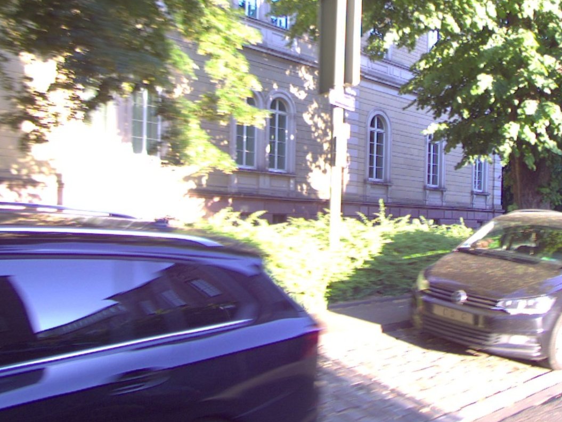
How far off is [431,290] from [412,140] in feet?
78.9

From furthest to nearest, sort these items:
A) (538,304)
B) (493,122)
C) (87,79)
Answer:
(493,122) > (538,304) > (87,79)

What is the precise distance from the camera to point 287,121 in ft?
79.4

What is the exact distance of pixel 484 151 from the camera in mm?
12993

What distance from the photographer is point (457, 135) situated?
522 inches

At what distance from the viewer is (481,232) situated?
7.04 m

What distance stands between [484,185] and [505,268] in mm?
30685

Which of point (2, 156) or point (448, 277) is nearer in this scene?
point (448, 277)

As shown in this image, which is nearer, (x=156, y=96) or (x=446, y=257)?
(x=446, y=257)

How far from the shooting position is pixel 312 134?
82.0ft

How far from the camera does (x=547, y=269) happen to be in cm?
560

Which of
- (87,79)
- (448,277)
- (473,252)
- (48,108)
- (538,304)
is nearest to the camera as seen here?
(87,79)

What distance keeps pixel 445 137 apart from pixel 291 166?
11.5 metres

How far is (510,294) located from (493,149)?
7.85 meters

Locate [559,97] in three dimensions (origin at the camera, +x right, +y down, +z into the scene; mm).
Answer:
(6734, -2637, 12499)

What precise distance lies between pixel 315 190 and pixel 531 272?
64.0 feet

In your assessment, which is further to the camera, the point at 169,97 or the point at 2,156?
the point at 2,156

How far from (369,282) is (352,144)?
59.9 feet

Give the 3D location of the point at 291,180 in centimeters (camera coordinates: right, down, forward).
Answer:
(49, -135, 2404)

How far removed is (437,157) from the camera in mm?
31301

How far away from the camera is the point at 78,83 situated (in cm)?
501

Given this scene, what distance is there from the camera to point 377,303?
7.70 metres

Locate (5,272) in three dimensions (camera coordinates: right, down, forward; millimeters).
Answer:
(-1062, 231, 2100)
